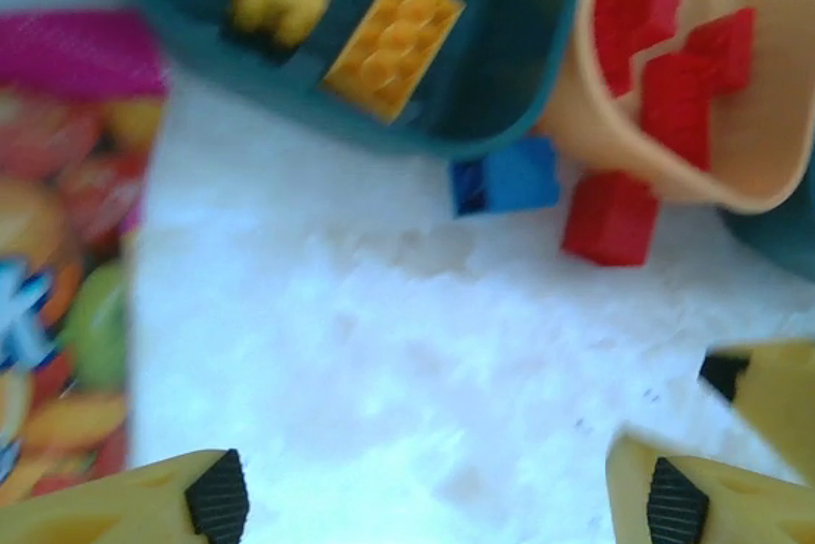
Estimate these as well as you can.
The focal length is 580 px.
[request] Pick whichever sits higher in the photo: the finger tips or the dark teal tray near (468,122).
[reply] The dark teal tray near (468,122).
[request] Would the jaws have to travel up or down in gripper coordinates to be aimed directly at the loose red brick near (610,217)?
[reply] Down.
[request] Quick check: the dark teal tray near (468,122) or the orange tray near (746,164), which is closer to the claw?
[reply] The dark teal tray.
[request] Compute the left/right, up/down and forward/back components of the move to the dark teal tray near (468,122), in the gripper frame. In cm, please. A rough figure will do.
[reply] Right by 1 cm, up by 2 cm, forward by 18 cm.
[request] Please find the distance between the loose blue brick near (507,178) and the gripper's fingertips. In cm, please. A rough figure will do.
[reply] 18 cm.
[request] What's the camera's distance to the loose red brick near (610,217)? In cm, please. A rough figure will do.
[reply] 28 cm.
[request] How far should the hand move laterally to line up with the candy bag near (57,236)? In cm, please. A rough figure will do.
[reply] Left by 11 cm.
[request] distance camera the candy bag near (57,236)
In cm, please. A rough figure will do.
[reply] 17 cm.
